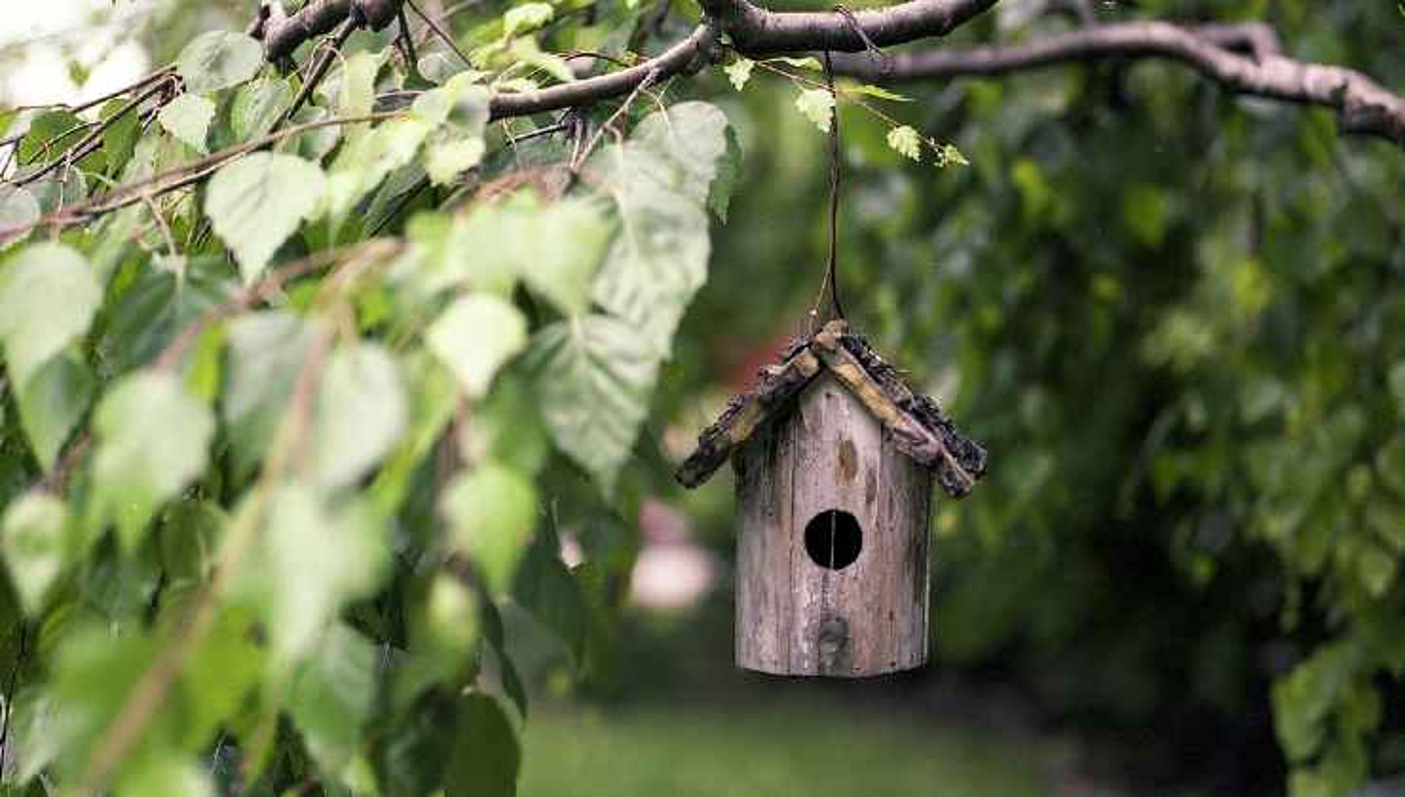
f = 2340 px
Distance from camera to the birdhouse @ column 832, row 507 minus distance to point column 701, row 160: what is it? I need it in cm.
Answer: 22.3
Distance from camera: which is greater, point column 435, row 251 or point column 813, row 357?
Answer: point column 813, row 357
Give the depth of the green leaf @ column 661, row 219 relative to the camera. I need it in cm.
Answer: 87.2
Checking: how far is point column 177, row 279 from my camera right now? I need it in cm.
Answer: 89.2
